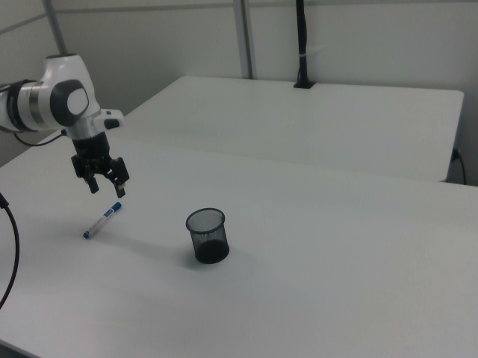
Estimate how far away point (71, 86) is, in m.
0.91
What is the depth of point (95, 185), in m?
1.15
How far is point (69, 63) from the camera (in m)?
0.93
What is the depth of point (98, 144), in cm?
103.7
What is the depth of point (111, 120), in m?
1.02
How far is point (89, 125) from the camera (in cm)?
100.2
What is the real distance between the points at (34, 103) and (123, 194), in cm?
31.4
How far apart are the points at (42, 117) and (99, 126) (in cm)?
14.7
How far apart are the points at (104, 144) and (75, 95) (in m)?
0.17
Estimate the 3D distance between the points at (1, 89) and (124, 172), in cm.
31.0
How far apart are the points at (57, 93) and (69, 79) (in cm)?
6.0
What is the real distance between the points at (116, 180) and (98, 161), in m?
0.06
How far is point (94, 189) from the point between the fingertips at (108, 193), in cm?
4.2
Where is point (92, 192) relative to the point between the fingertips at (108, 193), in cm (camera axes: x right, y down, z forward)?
-4.2, -0.3, 0.9
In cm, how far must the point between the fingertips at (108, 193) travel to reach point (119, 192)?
5.1
